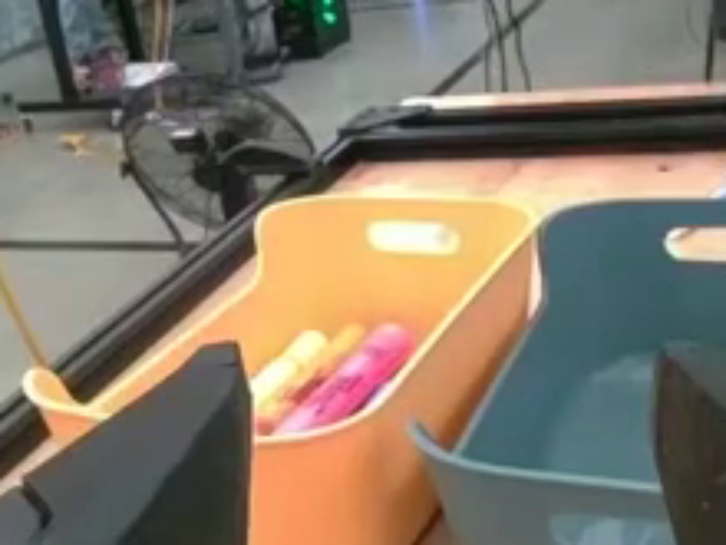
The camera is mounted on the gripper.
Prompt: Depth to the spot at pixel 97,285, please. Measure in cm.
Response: Roughly 259.2 centimetres

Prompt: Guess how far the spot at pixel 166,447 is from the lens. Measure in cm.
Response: Roughly 8.2 centimetres

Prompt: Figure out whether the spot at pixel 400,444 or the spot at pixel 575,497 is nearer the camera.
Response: The spot at pixel 575,497

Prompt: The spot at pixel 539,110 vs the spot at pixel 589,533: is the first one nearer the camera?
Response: Nope

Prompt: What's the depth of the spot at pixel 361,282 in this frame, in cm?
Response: Roughly 52.2 centimetres

